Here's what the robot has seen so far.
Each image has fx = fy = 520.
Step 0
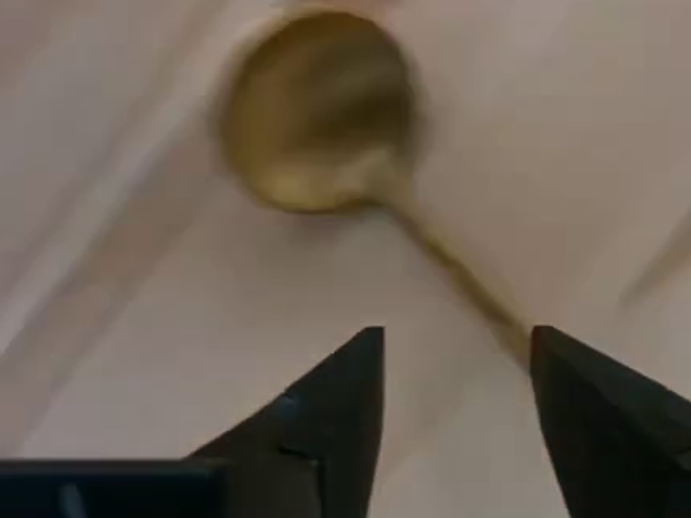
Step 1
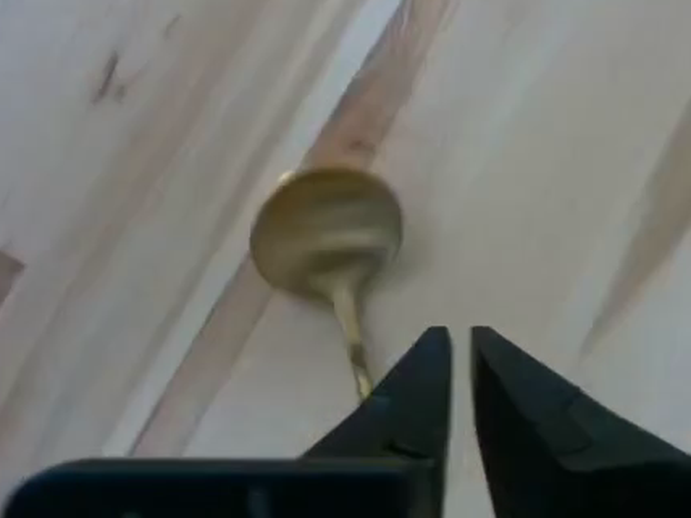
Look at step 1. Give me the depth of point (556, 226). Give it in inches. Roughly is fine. Around 6 inches.
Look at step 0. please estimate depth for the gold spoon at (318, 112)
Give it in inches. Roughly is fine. Around 4 inches.
